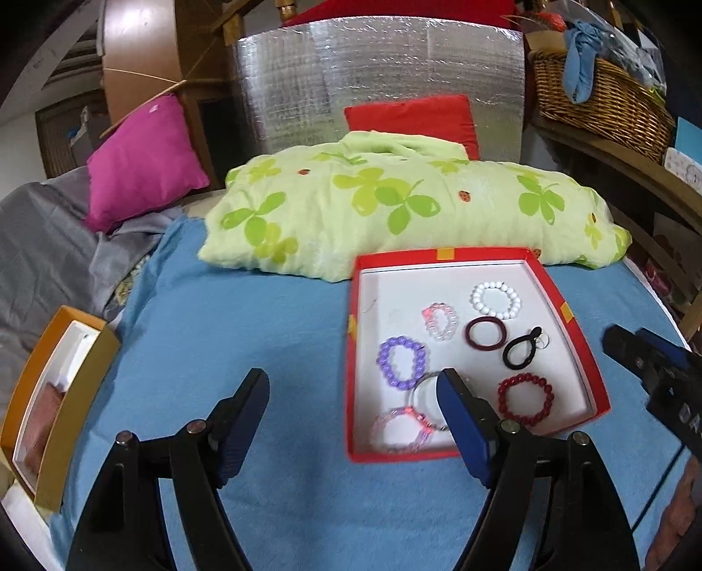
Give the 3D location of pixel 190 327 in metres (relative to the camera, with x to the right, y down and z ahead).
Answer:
(-0.241, 0.039, 0.354)

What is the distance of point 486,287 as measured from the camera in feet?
1.063

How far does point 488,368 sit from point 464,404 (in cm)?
19.3

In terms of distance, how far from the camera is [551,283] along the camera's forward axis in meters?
0.284

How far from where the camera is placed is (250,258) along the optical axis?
1.223 feet

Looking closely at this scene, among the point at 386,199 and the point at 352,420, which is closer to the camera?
the point at 352,420

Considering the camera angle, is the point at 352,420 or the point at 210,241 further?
the point at 210,241

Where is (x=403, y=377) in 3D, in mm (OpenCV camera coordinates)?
(53, 76, 259)

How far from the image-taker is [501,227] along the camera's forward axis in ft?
1.086

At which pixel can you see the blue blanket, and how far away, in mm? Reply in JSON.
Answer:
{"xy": [246, 330], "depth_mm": 338}

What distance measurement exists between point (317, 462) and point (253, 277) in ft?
1.030

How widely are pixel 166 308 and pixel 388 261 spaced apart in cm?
38.5

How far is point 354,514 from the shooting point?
0.555 ft

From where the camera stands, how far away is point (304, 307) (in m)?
0.357

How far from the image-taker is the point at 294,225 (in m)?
0.357

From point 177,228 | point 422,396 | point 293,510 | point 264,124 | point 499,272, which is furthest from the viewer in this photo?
point 264,124

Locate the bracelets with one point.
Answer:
(402, 363)

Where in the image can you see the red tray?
(588, 365)

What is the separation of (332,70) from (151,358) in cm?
92.6

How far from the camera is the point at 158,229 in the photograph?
521 millimetres
